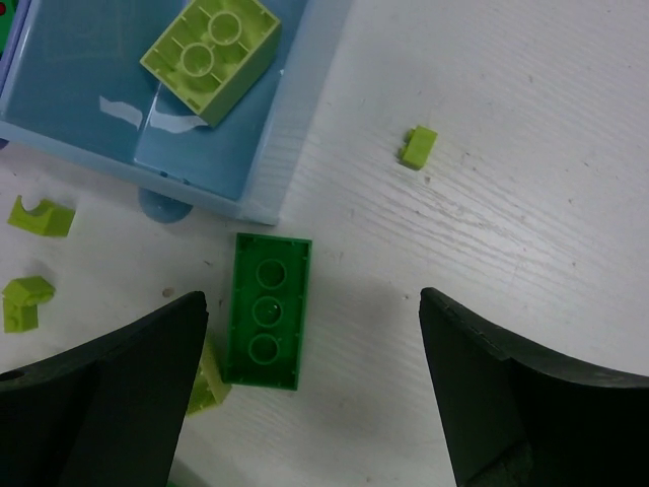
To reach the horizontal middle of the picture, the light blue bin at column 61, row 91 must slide right.
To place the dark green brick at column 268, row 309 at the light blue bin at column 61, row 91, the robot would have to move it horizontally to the left in the image.
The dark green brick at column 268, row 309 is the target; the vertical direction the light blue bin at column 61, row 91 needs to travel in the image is down.
